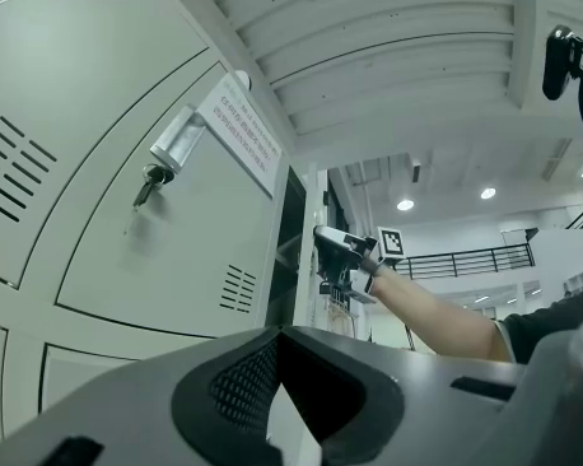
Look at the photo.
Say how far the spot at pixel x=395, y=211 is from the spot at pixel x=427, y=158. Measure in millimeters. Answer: 2172 millimeters.
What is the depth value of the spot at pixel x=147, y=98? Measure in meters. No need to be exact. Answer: 0.16 meters.
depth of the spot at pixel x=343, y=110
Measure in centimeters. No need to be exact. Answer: 133 centimeters.
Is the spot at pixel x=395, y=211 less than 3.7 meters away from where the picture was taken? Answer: No.
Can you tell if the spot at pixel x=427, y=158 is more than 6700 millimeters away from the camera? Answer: No.
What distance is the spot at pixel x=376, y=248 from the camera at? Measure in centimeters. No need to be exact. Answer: 36 centimeters.
